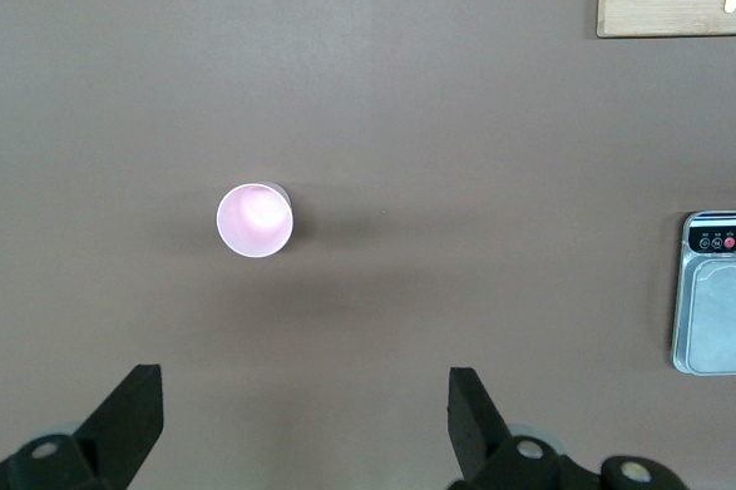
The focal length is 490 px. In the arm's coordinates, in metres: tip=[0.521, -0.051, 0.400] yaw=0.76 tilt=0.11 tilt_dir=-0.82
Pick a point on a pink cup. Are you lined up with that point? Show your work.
Pink cup: pixel (255, 213)
Where the gripper would land: (329, 179)
Gap right in the picture ≈ -0.086 m
Gap up in the picture ≈ -0.037 m
Picture right, in the arm's axes = (cos(yaw), sin(yaw)) = (cos(0.76), sin(0.76)) = (0.725, 0.689)
Picture up, in the arm's axes = (-sin(yaw), cos(yaw)) = (-0.689, 0.725)
Move = gap right × picture right + gap up × picture up = -0.086 × (0.725, 0.689) + (-0.037) × (-0.689, 0.725) = (-0.037, -0.086) m
Goal = tip + move = (0.521, -0.051) + (-0.037, -0.086) = (0.484, -0.137) m
Distance to move = √((-0.037)² + (-0.086)²) = 0.094 m
Lined up (within 0.02 m)? 0.094 ≥ 0.02, so no
